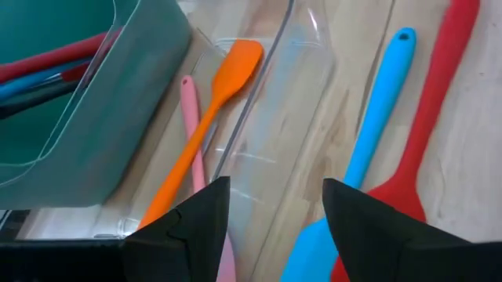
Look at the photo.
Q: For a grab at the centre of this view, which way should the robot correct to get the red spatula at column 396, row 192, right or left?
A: Right.
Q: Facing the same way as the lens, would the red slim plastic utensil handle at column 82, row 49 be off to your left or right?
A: Left.
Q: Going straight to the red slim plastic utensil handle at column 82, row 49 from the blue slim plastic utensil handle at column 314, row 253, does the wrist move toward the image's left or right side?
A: Left.
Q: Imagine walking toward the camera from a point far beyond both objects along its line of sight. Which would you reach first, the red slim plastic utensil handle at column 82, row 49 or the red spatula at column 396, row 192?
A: The red slim plastic utensil handle.
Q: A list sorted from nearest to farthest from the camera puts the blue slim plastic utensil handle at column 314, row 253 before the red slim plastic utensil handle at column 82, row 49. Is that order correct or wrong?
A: Correct.
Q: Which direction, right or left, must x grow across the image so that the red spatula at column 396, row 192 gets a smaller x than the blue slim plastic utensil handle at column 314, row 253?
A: Left.
